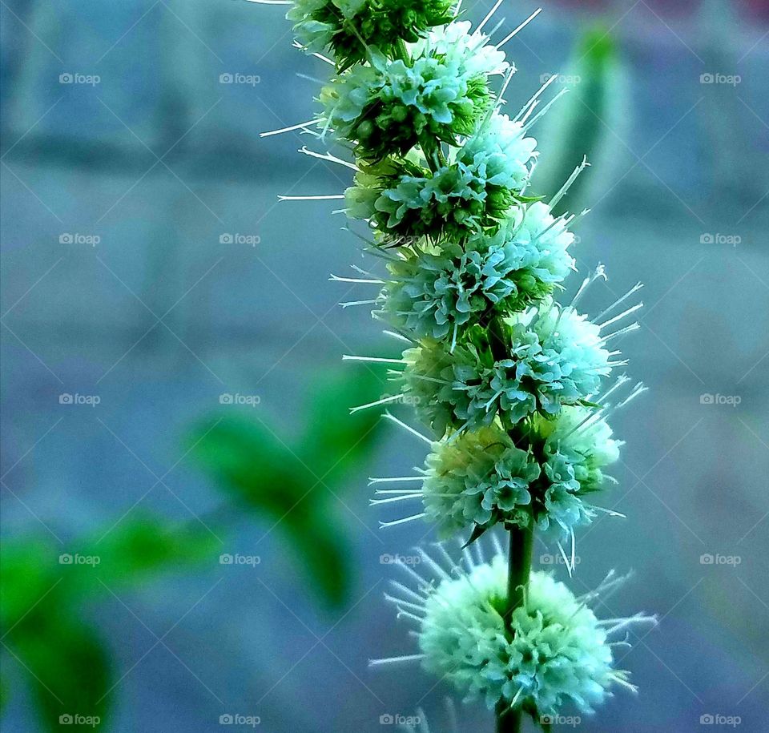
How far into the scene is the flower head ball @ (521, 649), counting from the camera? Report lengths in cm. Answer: 7.3 cm from the camera.
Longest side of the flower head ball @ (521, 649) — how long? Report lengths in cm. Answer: It's 1.4 cm long.
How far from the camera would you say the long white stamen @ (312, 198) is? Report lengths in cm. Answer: 7.0 cm, roughly.
